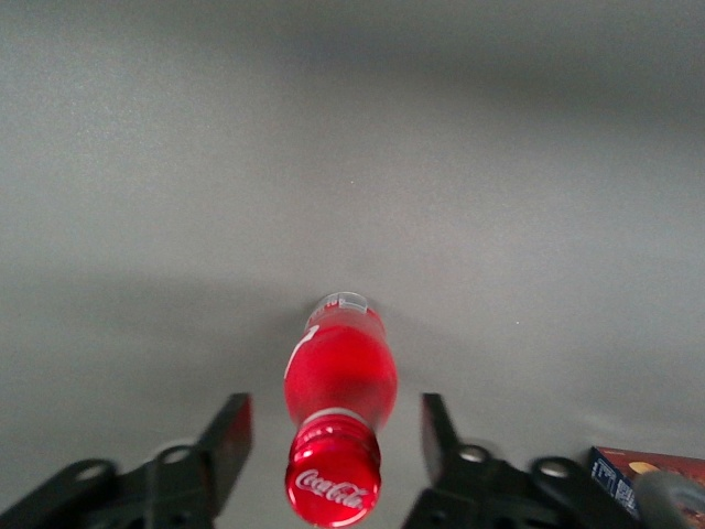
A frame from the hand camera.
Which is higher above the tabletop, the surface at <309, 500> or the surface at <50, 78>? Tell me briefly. It's the surface at <309, 500>.
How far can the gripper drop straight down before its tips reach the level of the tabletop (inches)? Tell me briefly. The tips are 5.4 inches up.
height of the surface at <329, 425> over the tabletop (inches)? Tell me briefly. Its height is 6.4 inches.
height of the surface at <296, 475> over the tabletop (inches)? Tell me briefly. It's 6.6 inches up.
